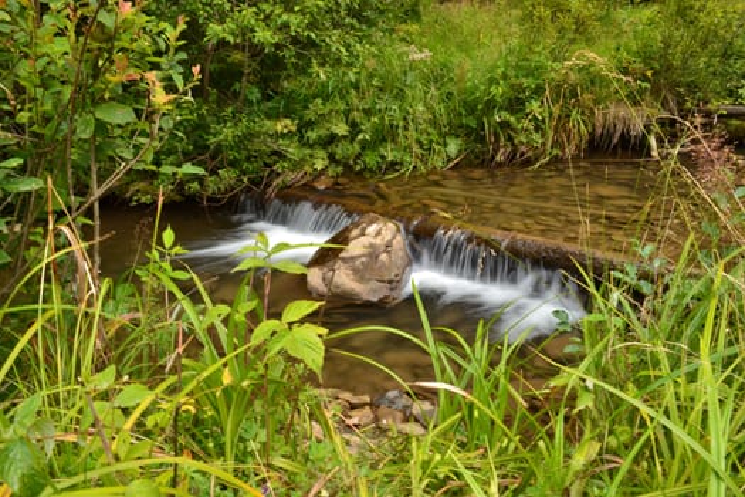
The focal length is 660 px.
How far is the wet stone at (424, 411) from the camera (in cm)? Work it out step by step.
Edge pixels: (426, 400), (426, 426)
Physical size ~ 13.9 cm
Size in the image = 426 - 400 = 26 px
Distance = focal length * physical size / size in the image = 660 * 13.9 / 26 = 352.8 cm
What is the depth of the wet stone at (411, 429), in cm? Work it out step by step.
Edge pixels: (395, 428), (426, 429)
Physical size ~ 15.1 cm
Size in the image = sqrt((426 - 395)**2 + (429 - 428)**2) = 31 px
Distance = focal length * physical size / size in the image = 660 * 15.1 / 31 = 321.5 cm
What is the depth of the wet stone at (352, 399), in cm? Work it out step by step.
Edge pixels: (336, 396), (371, 402)
Physical size ~ 19.6 cm
Size in the image = sqrt((371 - 336)**2 + (402 - 396)**2) = 36 px
Distance = focal length * physical size / size in the image = 660 * 19.6 / 36 = 359.3 cm
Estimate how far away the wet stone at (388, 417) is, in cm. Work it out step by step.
Edge pixels: (375, 416), (404, 416)
Physical size ~ 15.3 cm
Size in the image = 404 - 375 = 29 px
Distance = focal length * physical size / size in the image = 660 * 15.3 / 29 = 348.2 cm
